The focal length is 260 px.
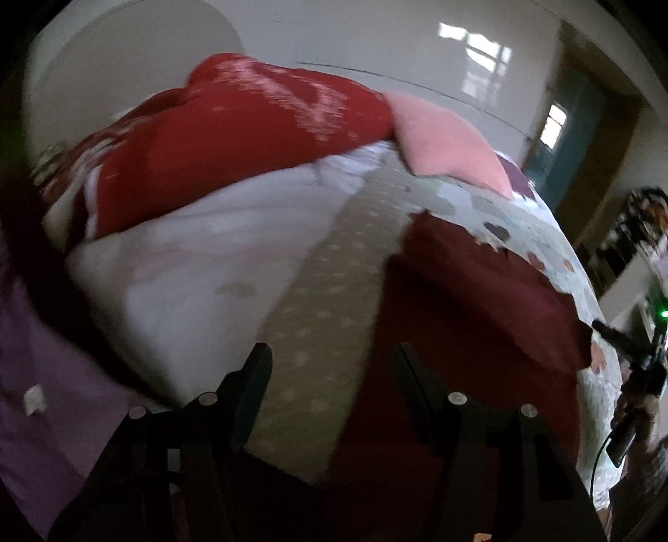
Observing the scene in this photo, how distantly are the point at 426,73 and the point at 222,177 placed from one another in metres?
1.985

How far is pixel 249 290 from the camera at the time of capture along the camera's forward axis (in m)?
0.268

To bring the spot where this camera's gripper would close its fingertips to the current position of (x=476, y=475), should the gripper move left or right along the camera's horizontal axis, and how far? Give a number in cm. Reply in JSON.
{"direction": "right", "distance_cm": 3.5}

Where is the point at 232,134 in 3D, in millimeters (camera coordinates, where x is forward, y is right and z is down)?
(332, -156, -230)

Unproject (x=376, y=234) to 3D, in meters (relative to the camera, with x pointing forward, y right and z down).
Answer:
(0.383, 0.066, -0.071)

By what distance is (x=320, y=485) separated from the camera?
6.24 inches

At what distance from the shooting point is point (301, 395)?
20.5 centimetres

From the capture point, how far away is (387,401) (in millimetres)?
212

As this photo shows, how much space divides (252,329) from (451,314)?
223 millimetres

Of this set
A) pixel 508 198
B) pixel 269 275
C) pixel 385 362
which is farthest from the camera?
pixel 508 198

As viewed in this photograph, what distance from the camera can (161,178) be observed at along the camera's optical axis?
0.909ft

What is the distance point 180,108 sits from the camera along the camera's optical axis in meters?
0.287

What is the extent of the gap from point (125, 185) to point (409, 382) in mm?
383

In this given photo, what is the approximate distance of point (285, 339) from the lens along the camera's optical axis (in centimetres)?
23.7

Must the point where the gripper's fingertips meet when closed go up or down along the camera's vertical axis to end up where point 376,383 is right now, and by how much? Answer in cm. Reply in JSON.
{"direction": "down", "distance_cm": 6.0}

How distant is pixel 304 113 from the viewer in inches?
16.70

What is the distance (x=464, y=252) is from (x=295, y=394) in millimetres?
329

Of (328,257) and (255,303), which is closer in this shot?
(255,303)

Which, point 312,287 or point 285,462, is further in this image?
point 312,287

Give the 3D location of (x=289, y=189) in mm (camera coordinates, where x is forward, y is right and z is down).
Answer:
(416, -74, -156)

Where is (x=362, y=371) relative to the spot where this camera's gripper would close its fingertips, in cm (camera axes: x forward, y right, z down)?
(10.2, 2.8, 5.1)

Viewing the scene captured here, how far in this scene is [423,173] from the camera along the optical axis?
0.578 m

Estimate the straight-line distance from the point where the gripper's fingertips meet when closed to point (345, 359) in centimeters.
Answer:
11.5

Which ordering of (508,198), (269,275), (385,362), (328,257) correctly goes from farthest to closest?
(508,198)
(328,257)
(269,275)
(385,362)

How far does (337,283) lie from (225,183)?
0.260 metres

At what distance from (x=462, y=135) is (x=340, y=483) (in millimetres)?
803
